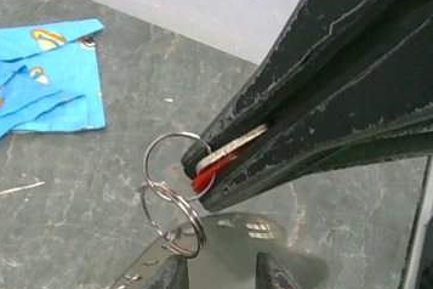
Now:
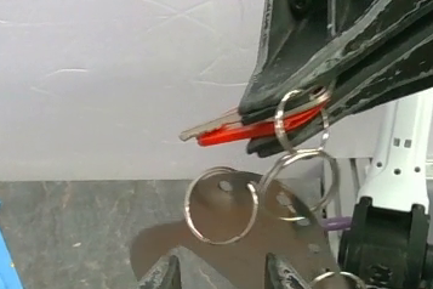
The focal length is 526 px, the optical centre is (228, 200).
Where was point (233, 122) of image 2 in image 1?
moved
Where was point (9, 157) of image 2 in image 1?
out of view
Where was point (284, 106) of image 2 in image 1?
moved
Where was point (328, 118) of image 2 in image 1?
moved
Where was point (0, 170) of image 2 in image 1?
out of view
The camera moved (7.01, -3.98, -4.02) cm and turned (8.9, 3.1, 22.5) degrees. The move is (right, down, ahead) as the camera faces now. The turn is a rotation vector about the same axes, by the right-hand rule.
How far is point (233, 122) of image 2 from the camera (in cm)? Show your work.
Same point in image 1: it moved, so can't triangulate
Depth by eye ≈ 15.4 cm
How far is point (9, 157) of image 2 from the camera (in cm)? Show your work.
Same point in image 1: out of view, so can't triangulate
Depth by eye ≈ 85.5 cm
